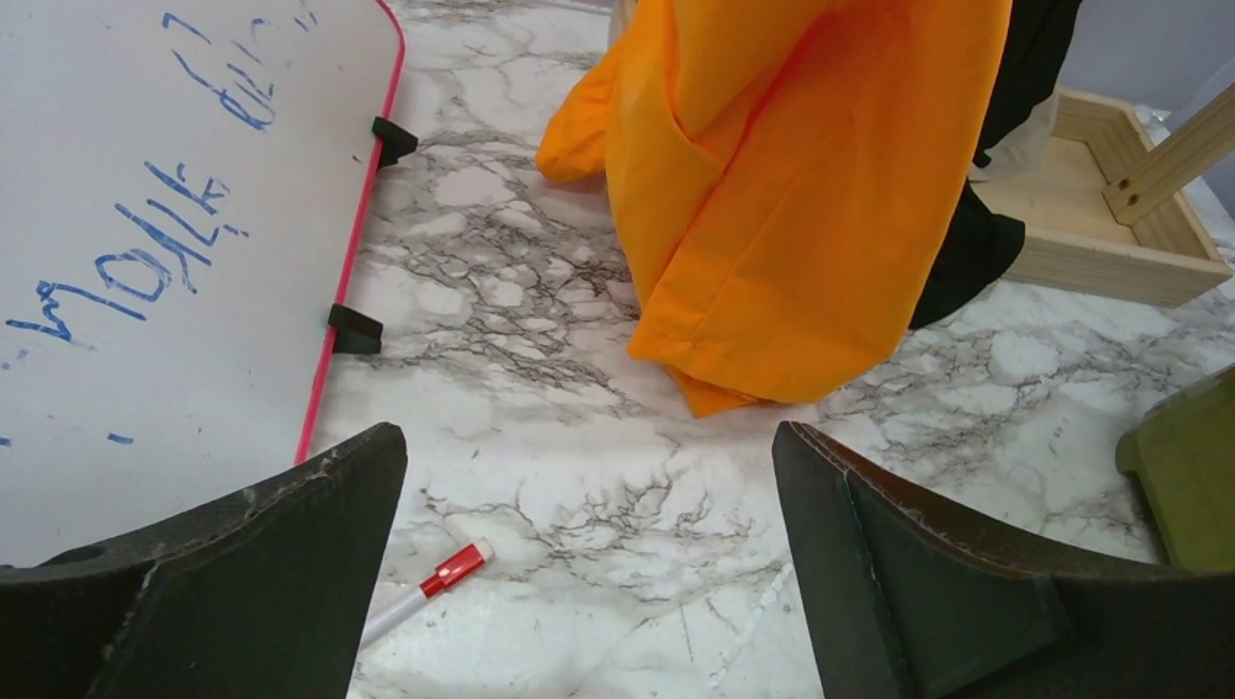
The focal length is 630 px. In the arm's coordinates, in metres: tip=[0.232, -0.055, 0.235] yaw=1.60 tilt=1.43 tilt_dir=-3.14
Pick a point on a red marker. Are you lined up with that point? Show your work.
Red marker: pixel (474, 557)
Spot straight below the gripper: (511, 608)
Offset right in the picture ≈ -0.023 m
Offset up in the picture ≈ 0.023 m
Picture right, in the arm's axes = (cos(yaw), sin(yaw)) = (cos(1.60), sin(1.60)) = (-0.029, 1.000)
Picture up, in the arm's axes = (-sin(yaw), cos(yaw)) = (-1.000, -0.029)
Move = offset right * picture right + offset up * picture up = -0.023 * (-0.029, 1.000) + 0.023 * (-1.000, -0.029) = (-0.022, -0.024) m
New position = tip + move = (0.232, -0.055) + (-0.022, -0.024) = (0.210, -0.079) m
Distance to move = sqrt((-0.022)^2 + (-0.024)^2) = 0.033 m
Lined up (within 0.02 m)? 0.033 >= 0.02, so no
